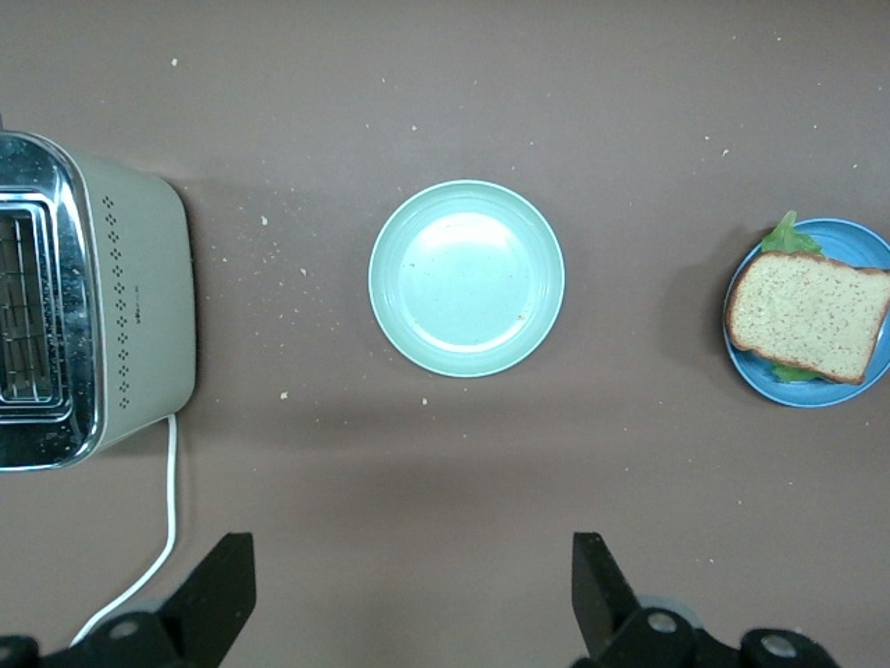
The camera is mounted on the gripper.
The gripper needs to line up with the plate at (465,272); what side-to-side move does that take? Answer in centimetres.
It comes to 2.6 cm right.

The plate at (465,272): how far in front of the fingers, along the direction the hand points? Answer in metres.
About 0.406 m, forward only.

